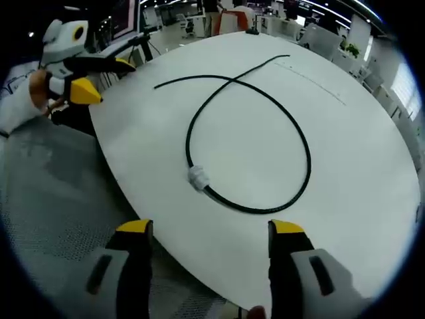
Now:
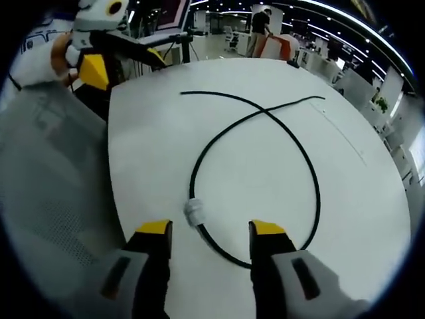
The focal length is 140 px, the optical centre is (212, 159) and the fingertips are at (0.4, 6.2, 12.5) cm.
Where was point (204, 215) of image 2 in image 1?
[207, 176]
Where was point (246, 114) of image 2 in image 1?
[218, 87]
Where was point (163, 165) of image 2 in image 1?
[158, 150]
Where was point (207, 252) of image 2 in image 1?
[218, 208]
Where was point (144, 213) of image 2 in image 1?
[154, 195]
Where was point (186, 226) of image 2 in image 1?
[194, 192]
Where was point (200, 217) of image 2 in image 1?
[204, 179]
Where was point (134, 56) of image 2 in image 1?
[105, 69]
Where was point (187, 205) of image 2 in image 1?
[189, 173]
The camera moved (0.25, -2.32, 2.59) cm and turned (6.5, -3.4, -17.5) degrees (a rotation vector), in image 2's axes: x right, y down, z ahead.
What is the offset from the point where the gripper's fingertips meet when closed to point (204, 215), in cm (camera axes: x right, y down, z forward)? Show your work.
In image 1: (207, 176)
Lens distortion: too large to triangulate
Estimated depth ≈ 15.6 cm
Right of the camera ≈ -0.9 cm
Down from the camera ≈ 6.5 cm
Offset = (right, down, depth) - fingertips = (-0.9, 6.5, 15.6) - (0.4, 6.2, 12.5) = (-1.3, 0.3, 3.1) cm
Between the fingers? no
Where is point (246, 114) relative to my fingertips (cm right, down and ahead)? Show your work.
In image 1: (218, 87)
Lens distortion: small
Without the rotation = (218, 87) rotated by (-6.5, 3.4, 17.5) degrees = (244, 111)
Parallax in y = 111 - 114 = -3 px, too small to triangulate
Estimated depth ≈ 28.5 cm
Right of the camera ≈ 7.4 cm
Down from the camera ≈ -9.8 cm
Offset = (right, down, depth) - fingertips = (7.4, -9.8, 28.5) - (0.4, 6.2, 12.5) = (7.0, -16.0, 16.0) cm
Between the fingers? no
